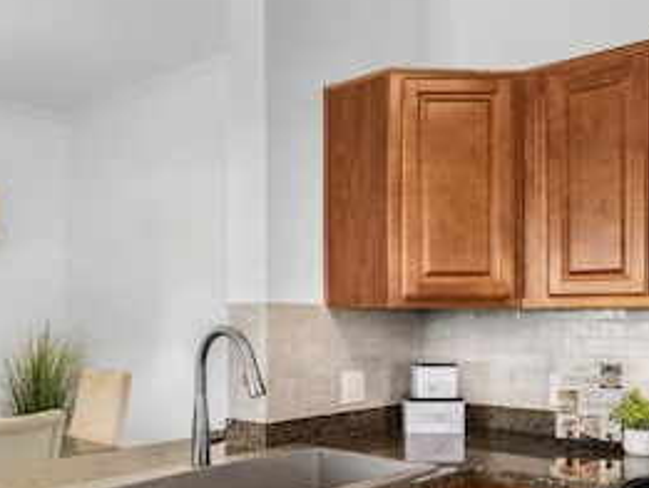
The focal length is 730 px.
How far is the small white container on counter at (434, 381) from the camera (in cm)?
246.5
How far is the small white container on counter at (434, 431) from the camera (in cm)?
241.6
